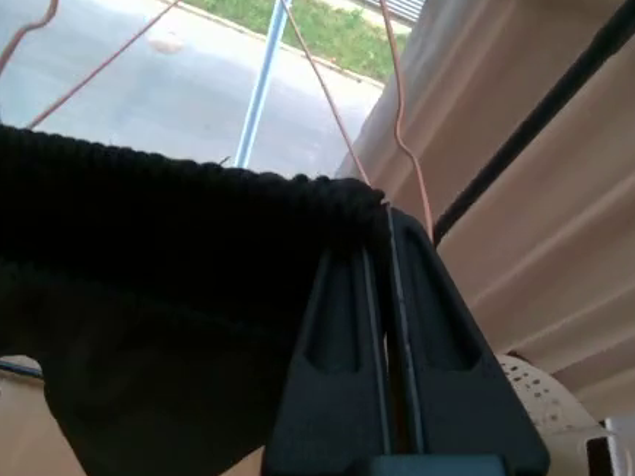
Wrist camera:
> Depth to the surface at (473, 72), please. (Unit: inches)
25.1
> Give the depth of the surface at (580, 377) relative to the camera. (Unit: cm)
131.3
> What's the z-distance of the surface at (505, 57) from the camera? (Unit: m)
0.615
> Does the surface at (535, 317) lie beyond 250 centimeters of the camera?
no
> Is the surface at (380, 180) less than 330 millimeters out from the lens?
no
